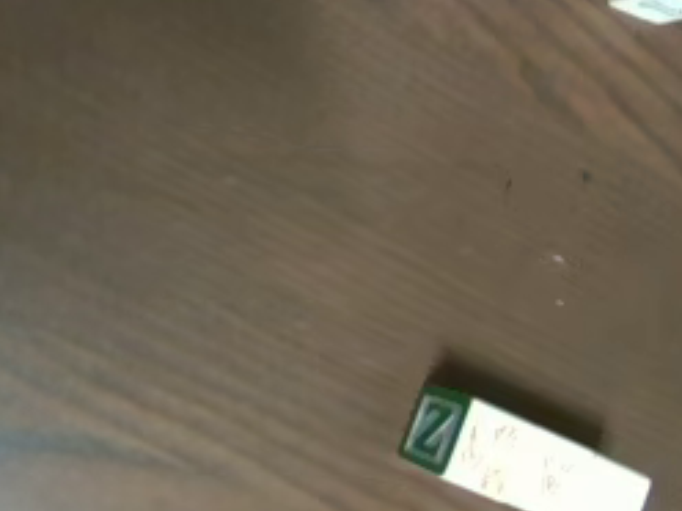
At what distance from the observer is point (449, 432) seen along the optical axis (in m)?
0.328

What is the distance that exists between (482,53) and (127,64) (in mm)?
140

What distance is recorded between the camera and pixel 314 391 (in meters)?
0.329

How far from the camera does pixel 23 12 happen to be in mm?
271

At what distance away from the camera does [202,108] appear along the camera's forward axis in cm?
30.2

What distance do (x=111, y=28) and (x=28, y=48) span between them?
0.093ft

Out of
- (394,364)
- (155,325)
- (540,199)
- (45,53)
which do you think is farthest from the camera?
(540,199)

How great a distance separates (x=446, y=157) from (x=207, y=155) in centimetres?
9.6

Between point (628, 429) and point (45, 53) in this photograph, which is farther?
point (628, 429)

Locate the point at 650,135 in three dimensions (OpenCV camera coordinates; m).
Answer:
(0.123, -0.049, 0.400)

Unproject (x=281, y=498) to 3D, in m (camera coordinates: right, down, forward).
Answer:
(-0.022, 0.088, 0.324)

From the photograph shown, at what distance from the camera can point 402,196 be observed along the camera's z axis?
34.3 cm

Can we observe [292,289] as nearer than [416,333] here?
Yes

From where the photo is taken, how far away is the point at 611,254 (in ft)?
1.289

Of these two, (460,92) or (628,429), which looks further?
(628,429)

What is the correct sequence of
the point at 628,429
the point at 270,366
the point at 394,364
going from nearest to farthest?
1. the point at 270,366
2. the point at 394,364
3. the point at 628,429

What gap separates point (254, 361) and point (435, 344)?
7.5 cm

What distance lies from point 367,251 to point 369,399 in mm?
55

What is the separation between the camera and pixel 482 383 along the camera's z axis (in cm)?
36.4

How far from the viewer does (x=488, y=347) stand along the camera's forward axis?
14.37 inches

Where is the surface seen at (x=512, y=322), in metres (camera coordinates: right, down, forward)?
(0.064, 0.027, 0.370)

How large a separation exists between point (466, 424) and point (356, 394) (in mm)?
40

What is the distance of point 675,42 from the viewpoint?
40.4 cm
